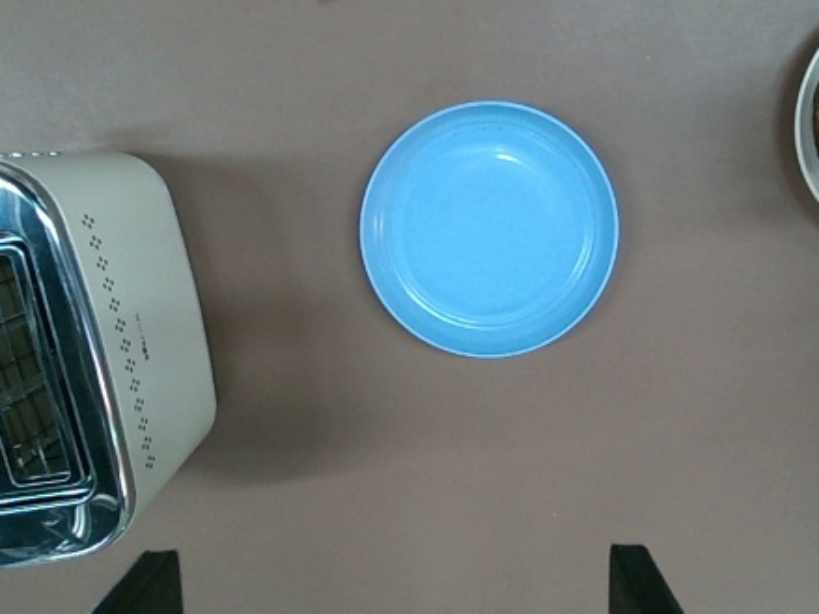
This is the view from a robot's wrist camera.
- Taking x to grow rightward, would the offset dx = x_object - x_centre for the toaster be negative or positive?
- negative
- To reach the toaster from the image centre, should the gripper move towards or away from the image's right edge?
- away from
